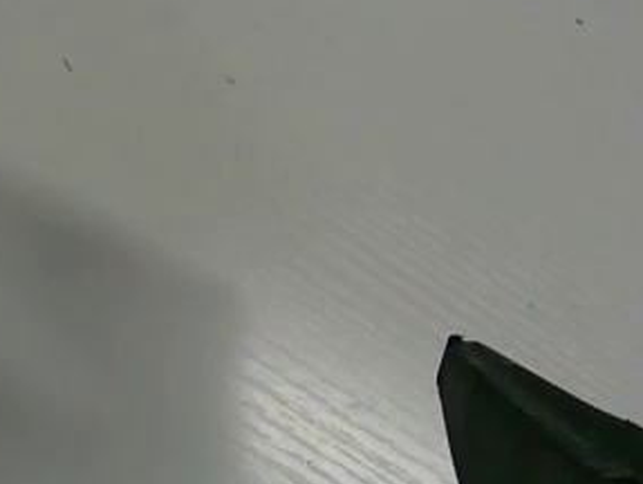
How far into the scene is pixel (21, 464), counting from the camera? Tell me briefly.
Answer:
Approximately 21.3 cm.
distance camera pixel (453, 368)
Tell me briefly.
Answer:
Looks like 14.7 cm.
Could you check if pixel (552, 283) is closer to the camera than 50 cm? Return a boolean.
Answer:
true
From this vantage point, how far off is pixel (328, 200)? Tell me briefly.
Answer:
Maybe 24.3 cm.
What's the z-distance of pixel (180, 225) from the camera? Answer in a sentence.
Answer:
Pixel (180, 225) sits about 23.0 cm away.
What's the camera's distance to pixel (590, 119)? Answer in a sentence.
Answer:
It's about 26.9 cm away.
i need the depth for pixel (464, 249)
Answer in a sentence.
Answer:
Its depth is about 25.3 cm.
